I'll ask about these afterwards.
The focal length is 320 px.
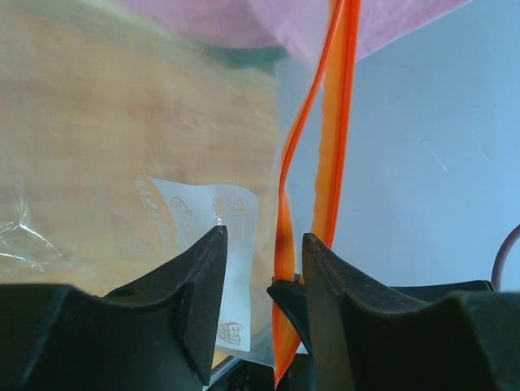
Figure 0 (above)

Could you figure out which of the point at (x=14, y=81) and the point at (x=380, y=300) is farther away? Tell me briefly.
The point at (x=14, y=81) is farther.

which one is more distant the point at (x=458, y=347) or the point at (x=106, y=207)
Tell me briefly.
The point at (x=106, y=207).

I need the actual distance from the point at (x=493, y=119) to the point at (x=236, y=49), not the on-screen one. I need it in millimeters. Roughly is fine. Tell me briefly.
Close to 498 mm.

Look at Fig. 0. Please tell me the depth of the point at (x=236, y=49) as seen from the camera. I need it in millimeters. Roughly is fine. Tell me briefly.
The point at (x=236, y=49) sits about 414 mm away.

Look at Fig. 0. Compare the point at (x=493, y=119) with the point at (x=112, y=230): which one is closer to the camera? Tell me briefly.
The point at (x=112, y=230) sits closer.

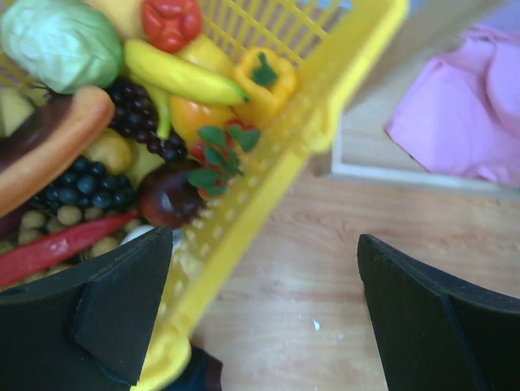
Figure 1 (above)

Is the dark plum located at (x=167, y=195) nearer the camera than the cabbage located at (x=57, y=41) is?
no

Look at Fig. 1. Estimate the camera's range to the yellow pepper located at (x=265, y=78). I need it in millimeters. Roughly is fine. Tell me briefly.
The camera is 340 mm from the yellow pepper located at (x=265, y=78).

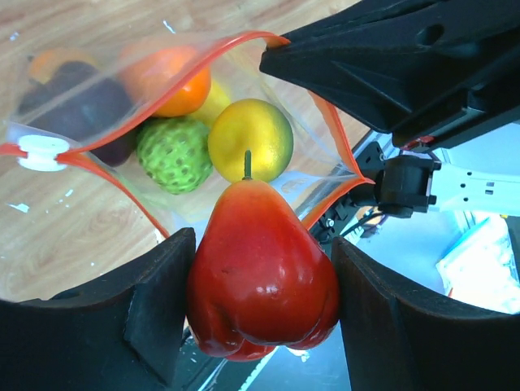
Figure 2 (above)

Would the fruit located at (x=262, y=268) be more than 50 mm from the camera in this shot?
yes

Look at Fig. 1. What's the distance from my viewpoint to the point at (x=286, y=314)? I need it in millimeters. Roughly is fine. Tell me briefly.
Around 439 mm.

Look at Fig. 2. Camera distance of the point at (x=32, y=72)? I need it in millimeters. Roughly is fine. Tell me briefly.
The camera is 296 mm from the point at (x=32, y=72).

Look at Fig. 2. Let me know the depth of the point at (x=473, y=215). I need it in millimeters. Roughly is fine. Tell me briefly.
It's roughly 851 mm from the lens.

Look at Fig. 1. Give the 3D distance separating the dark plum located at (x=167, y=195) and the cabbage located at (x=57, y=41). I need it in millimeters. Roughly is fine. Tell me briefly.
It's about 171 mm.

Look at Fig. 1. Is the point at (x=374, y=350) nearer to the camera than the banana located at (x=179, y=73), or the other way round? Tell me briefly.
the banana located at (x=179, y=73)

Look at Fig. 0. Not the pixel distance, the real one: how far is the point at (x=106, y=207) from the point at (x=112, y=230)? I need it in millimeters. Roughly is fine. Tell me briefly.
My estimate is 27 mm.

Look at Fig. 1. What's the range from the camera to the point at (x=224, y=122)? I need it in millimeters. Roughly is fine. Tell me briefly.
Roughly 360 mm from the viewpoint.

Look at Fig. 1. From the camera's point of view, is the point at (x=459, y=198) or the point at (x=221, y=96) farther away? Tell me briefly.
My answer is the point at (x=459, y=198).

